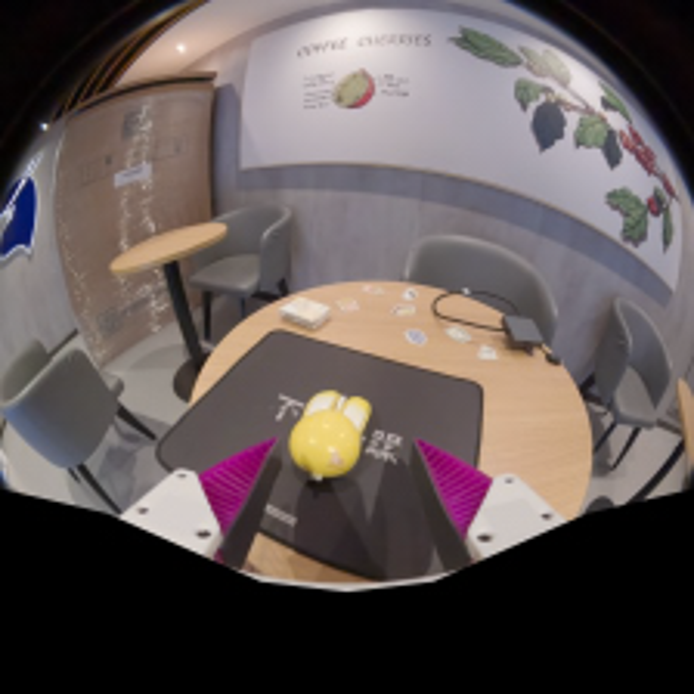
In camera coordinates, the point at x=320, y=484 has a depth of 21.1 centimeters.
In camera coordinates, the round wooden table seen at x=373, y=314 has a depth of 44.2 centimeters.
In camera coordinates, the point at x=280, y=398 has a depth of 28.7 centimeters.
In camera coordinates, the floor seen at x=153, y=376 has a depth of 137.5 centimeters.
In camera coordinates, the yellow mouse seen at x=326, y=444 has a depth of 20.0 centimeters.
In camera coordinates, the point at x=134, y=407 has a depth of 116.6 centimeters.
